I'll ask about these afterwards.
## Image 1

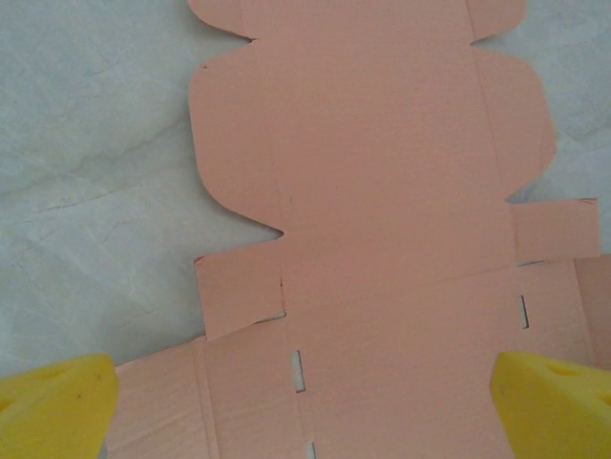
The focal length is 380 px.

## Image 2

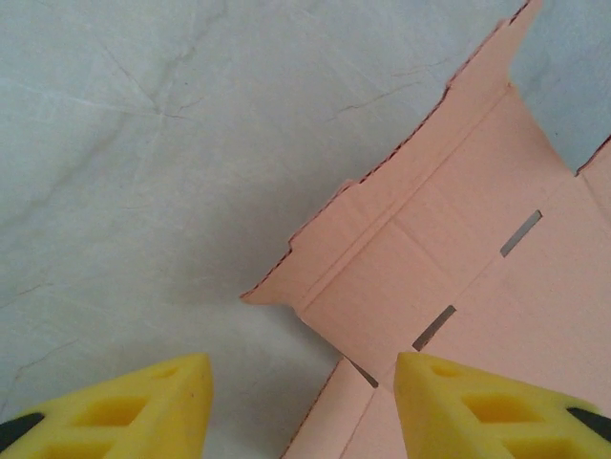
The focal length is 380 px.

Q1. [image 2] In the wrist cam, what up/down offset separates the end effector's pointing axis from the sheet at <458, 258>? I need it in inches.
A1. Up: 0.3 inches

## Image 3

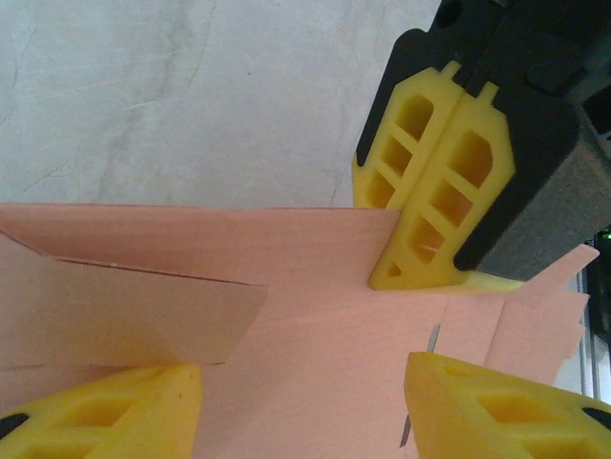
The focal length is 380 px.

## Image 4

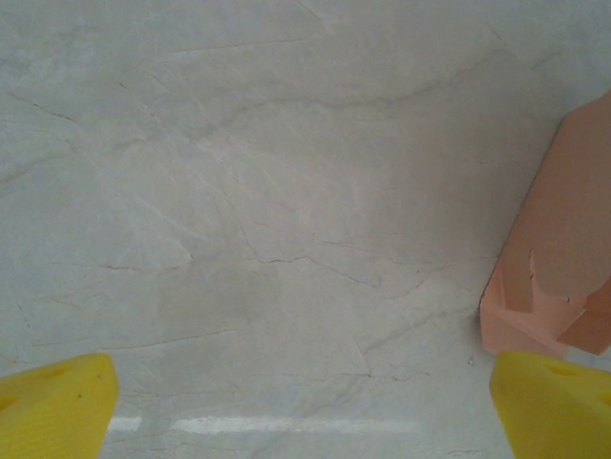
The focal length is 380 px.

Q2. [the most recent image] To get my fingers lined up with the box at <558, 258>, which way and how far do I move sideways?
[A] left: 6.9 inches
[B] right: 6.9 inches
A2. B

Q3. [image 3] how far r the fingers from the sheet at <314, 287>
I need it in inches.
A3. 0.9 inches

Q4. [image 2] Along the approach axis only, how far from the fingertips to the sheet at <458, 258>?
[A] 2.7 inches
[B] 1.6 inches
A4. B

